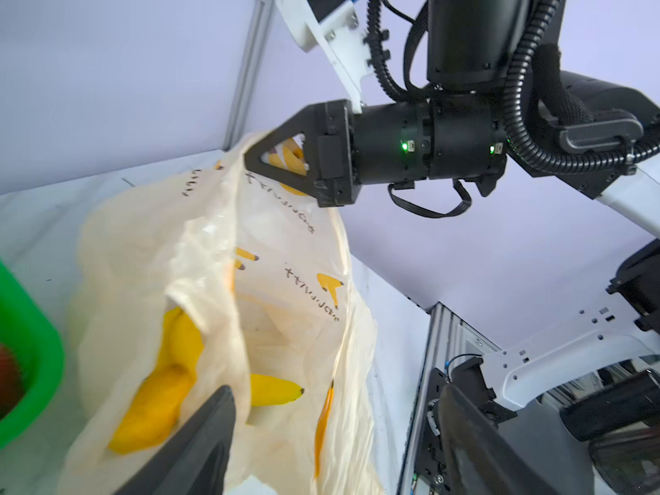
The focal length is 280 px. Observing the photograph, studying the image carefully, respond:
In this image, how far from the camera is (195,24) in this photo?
1.776 ft

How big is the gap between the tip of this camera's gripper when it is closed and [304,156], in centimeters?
17.3

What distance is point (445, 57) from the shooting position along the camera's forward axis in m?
0.168

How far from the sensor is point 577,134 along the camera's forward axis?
0.517ft

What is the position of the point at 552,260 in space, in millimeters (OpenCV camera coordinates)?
(491, 27, 594)

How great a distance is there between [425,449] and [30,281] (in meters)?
0.607

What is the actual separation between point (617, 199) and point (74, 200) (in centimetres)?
69.3

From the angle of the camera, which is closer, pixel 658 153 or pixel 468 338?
pixel 658 153

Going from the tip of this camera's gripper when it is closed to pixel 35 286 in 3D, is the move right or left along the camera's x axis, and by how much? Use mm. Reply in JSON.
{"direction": "left", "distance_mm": 381}

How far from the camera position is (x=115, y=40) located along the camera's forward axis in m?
0.455

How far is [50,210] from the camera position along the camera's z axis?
0.450 m

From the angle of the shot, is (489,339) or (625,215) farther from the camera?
(489,339)

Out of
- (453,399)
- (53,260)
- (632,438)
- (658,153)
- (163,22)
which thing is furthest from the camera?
(632,438)

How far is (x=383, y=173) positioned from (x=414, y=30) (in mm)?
97

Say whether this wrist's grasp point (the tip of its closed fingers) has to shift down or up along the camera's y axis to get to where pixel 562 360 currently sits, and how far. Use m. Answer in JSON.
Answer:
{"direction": "down", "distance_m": 0.081}

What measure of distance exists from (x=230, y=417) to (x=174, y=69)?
666mm

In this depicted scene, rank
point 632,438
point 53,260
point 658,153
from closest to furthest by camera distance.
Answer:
point 658,153
point 53,260
point 632,438

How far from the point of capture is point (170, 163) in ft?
2.125

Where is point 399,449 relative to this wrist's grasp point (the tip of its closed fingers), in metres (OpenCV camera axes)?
(0.108, 0.248, 0.345)

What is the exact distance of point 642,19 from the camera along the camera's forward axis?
410mm

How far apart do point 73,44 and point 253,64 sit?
36.7 cm

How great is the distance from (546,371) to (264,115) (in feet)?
2.555

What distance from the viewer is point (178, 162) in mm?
664

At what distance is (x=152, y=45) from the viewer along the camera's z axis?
0.503 m

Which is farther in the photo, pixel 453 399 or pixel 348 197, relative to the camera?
pixel 348 197

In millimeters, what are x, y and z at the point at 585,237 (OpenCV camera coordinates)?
(525, -20, 549)

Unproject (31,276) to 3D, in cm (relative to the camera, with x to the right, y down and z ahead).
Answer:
(-38.9, 3.5, 37.9)
